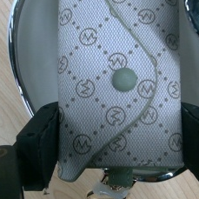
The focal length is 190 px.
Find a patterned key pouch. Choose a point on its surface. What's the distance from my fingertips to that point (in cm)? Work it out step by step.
Where the fingertips would meet: pixel (117, 113), depth ≈ 11.2 cm
Patterned key pouch: pixel (118, 85), depth ≈ 8.0 cm
Ahead = object depth − fingertip depth = 8.0 − 11.2 = -3.2 cm
Right of the fingertips ≈ -0.2 cm
Down from the fingertips ≈ -1.4 cm
Total distance = √(ahead² + right² + down²) = √((-3.2)² + (-0.2)² + (-1.4)²) = 3.5 cm
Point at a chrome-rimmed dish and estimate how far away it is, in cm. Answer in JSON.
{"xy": [16, 76], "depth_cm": 10.4}
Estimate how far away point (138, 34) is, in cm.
8.1
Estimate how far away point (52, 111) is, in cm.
8.4
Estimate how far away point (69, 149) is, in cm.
8.1
